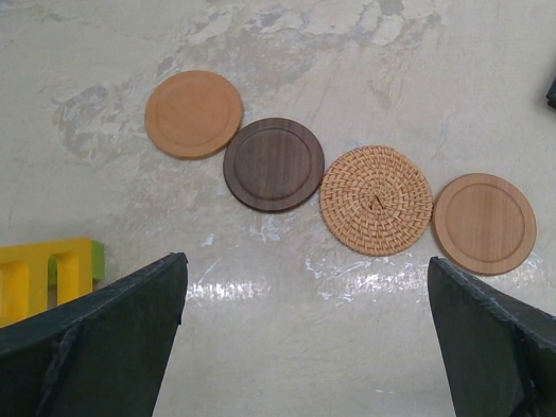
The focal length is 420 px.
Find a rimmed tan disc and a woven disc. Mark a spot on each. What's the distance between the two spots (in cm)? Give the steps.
Rimmed tan disc: at (484, 218), depth ~ 35.7 cm
Woven disc: at (376, 194), depth ~ 36.1 cm
Difference across the image ~ 9.6 cm
Depth difference = 36.1 - 35.7 = 0.4 cm
Distance = sqrt(difference across the image**2 + depth difference**2) = sqrt(9.6**2 + 0.4**2) = 9.6 cm
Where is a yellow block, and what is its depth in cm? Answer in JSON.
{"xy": [17, 271], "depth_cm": 24.8}
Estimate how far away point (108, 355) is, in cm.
9.3
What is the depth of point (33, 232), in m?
0.351
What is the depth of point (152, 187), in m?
0.366
